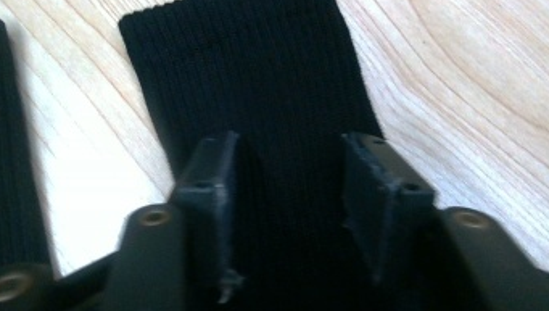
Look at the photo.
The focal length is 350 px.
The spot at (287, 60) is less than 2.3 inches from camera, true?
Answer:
No
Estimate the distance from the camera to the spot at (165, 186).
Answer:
4.3 inches
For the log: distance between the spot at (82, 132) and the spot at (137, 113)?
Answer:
0.7 inches
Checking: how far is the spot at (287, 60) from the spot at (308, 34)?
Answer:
0.4 inches
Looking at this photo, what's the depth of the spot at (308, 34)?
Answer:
4.0 inches
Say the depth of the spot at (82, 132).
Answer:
4.4 inches
